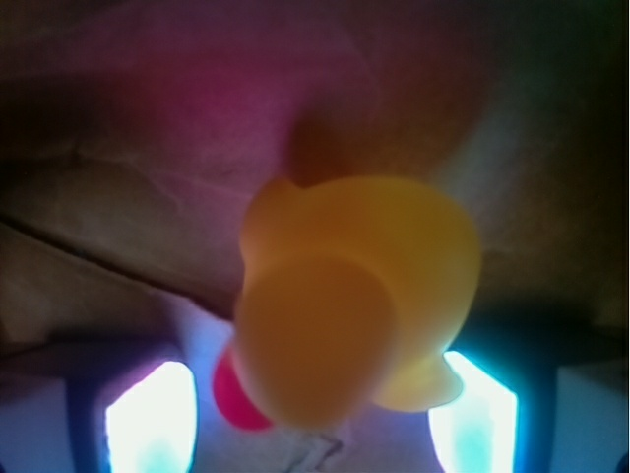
**I want to know how far point <528, 142> is from the camera. Measure in cm.**
5.7 cm

**Determine whether point <203, 141> is located at a distance greater than 4 cm from the camera. Answer yes or no.**
Yes

**Depth reading at point <156, 155>? Measure in cm.**
6.2 cm

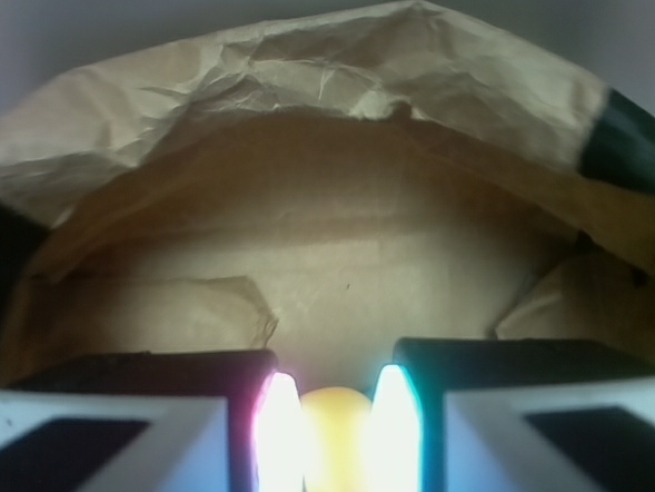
**I want to know how far point <367, 306> is from the camera. Measure in cm.**
15.9 cm

**Determine whether point <522, 146> is located at a distance greater than 5 cm from the camera. Answer yes or no.**
Yes

**Depth reading at point <278, 214>? Measure in cm.**
16.2 cm

